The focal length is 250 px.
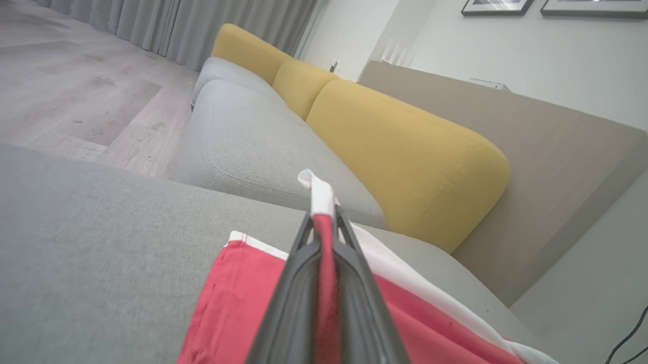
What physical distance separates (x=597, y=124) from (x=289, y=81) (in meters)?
1.965

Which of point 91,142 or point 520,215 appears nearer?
point 520,215

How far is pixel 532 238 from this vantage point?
0.744 metres

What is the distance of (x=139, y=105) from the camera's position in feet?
4.559

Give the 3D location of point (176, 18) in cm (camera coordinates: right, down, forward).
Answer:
(-171.0, -201.5, 275.4)

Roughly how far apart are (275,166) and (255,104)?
57.8 centimetres

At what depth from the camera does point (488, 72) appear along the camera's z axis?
129.8 cm

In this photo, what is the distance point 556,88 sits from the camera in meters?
1.016

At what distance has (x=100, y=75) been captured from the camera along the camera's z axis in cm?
149.3

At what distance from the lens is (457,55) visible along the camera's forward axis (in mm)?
1490

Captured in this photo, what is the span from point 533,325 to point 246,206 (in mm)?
1117

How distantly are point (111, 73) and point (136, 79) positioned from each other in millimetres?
158

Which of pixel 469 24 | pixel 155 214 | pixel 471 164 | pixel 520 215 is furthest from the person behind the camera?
pixel 469 24

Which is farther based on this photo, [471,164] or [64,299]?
[471,164]

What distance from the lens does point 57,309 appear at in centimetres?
14.3

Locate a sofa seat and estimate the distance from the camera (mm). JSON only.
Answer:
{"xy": [253, 146], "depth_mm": 629}

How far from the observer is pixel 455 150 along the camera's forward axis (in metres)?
0.723

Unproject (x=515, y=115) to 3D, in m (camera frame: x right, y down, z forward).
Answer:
(0.688, -0.281, 0.871)
